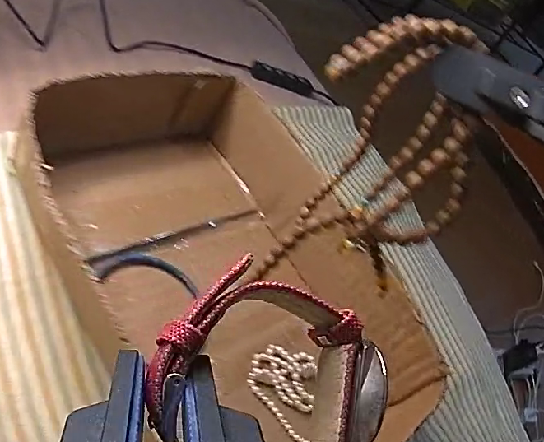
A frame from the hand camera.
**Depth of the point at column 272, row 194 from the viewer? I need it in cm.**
36.5 centimeters

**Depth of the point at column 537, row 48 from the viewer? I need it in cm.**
261.9 centimeters

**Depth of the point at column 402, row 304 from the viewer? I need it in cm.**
31.2 centimeters

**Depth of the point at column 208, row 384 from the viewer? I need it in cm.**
10.5 centimeters

